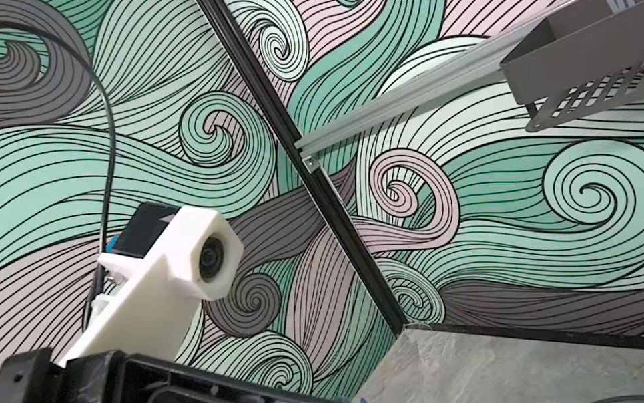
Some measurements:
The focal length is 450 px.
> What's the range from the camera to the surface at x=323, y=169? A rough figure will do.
Approximately 82 centimetres.
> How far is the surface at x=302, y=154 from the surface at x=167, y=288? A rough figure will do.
Approximately 62 centimetres.
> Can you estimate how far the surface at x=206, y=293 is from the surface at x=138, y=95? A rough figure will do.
Approximately 57 centimetres.
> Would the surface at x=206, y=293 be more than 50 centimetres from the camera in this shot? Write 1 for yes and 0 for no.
0
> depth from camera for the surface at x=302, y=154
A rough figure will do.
Approximately 80 centimetres.
